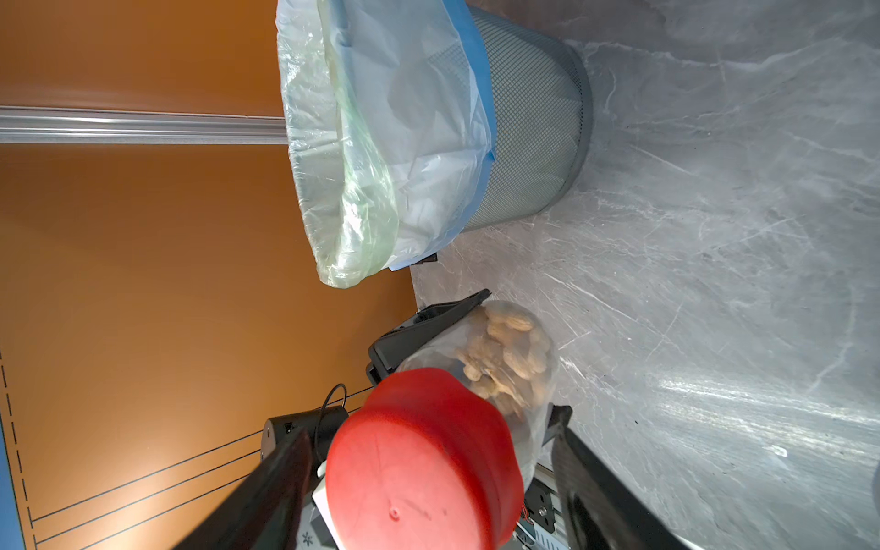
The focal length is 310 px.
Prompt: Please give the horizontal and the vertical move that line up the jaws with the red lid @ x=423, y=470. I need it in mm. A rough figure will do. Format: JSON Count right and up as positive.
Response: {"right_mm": -3, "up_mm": -6}

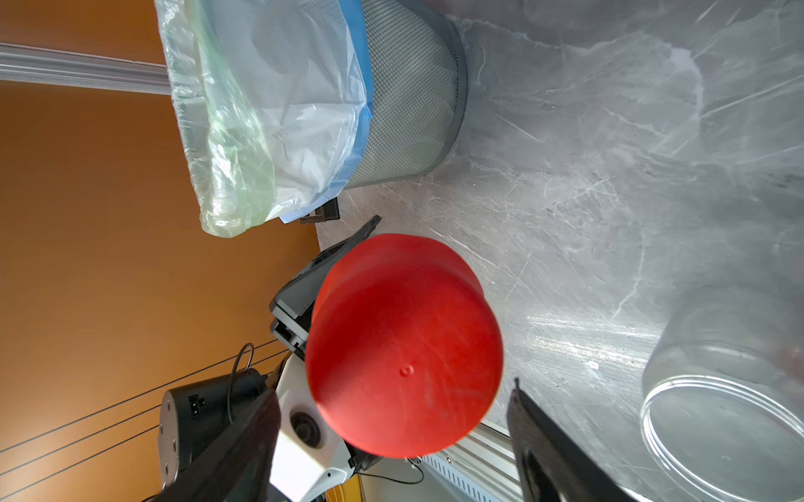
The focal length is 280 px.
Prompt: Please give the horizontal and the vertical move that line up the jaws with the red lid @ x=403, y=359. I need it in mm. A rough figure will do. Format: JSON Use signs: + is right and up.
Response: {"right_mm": 2, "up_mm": 21}

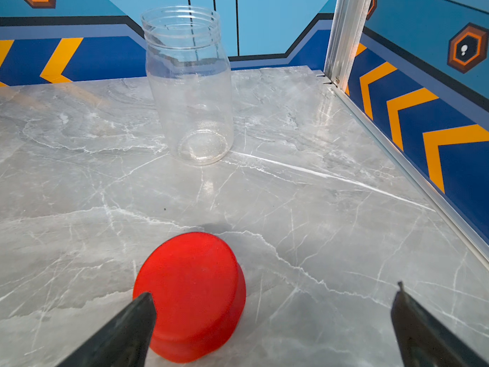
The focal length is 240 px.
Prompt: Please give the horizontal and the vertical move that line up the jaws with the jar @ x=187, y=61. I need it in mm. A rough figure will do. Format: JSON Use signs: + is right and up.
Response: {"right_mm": -72, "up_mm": 74}

